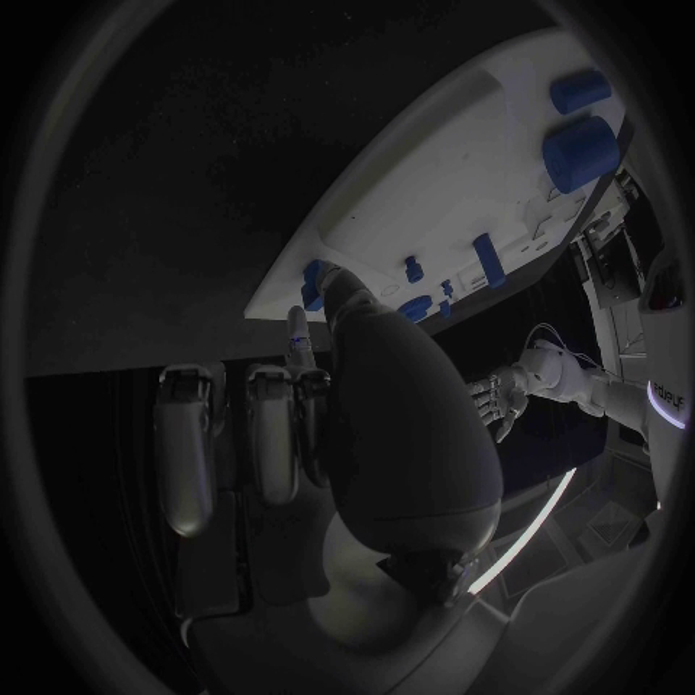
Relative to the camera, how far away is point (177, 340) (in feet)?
0.570

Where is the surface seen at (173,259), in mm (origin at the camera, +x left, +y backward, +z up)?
(111, -93, 46)

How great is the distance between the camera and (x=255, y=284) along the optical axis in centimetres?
15.1

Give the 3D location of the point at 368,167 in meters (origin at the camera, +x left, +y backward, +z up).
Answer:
(-0.013, -0.082, 0.073)

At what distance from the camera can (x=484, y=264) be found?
0.449 feet

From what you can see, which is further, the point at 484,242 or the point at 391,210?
the point at 484,242

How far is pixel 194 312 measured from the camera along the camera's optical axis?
0.483ft

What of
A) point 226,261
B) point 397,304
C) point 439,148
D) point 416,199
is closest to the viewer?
point 439,148

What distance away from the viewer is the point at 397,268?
153mm

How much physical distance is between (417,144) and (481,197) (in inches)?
2.55

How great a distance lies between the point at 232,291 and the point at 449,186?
169 millimetres

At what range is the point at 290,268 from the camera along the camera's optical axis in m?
0.139

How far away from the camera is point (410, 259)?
14.1 cm

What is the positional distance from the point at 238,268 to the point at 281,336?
0.146m

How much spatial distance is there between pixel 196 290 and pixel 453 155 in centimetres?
18.4

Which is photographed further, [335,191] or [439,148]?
[335,191]

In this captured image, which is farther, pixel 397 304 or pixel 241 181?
pixel 397 304

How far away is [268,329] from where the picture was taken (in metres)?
0.235

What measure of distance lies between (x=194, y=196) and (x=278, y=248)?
65 mm

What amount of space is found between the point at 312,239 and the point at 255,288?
6.9 centimetres

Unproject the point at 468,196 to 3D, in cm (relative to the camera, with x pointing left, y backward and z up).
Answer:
(-7.7, -9.1, 7.5)

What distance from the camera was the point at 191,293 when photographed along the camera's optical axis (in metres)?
0.127

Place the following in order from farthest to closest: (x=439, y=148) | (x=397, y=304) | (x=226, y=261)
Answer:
(x=397, y=304), (x=226, y=261), (x=439, y=148)
